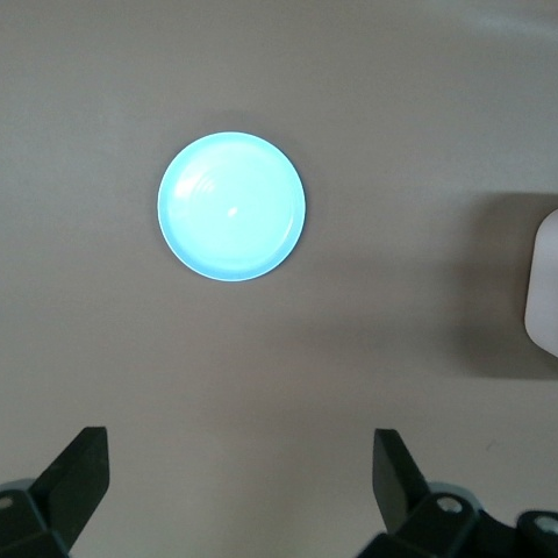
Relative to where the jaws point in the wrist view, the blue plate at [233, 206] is 125 millimetres up.
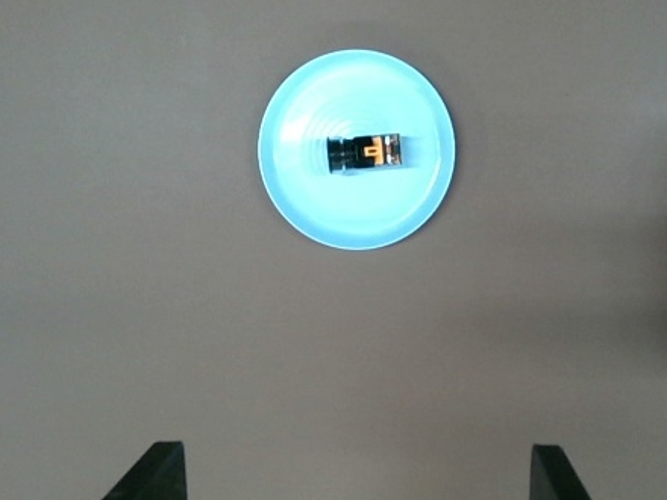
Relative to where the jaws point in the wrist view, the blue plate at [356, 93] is 180 millimetres up.
